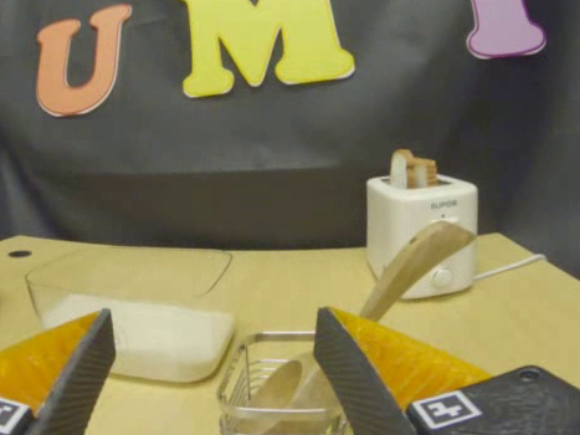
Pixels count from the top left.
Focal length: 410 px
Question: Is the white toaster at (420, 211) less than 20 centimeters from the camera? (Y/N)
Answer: N

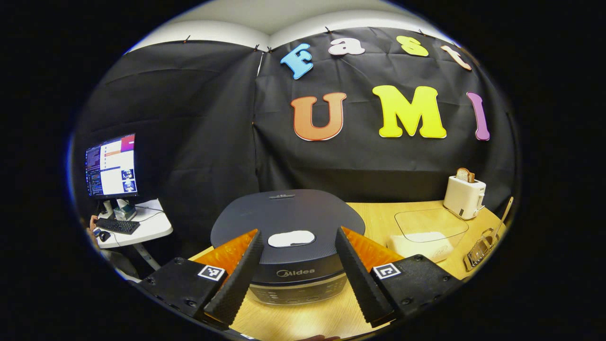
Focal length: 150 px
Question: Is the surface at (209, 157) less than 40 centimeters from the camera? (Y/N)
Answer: N

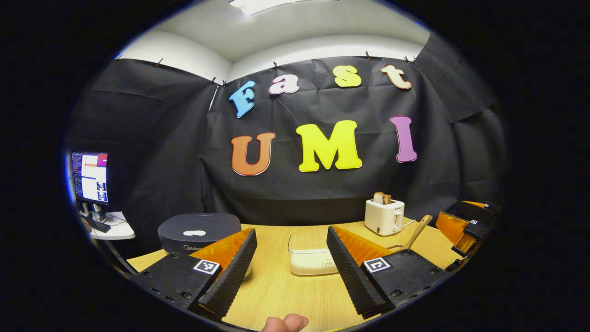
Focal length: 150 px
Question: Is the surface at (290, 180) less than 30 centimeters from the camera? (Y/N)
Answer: N

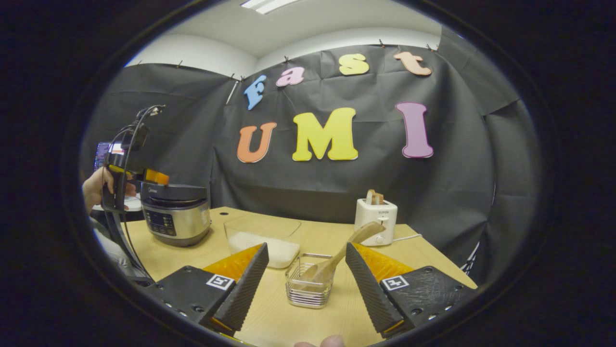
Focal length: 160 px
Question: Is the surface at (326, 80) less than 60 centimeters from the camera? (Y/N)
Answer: N

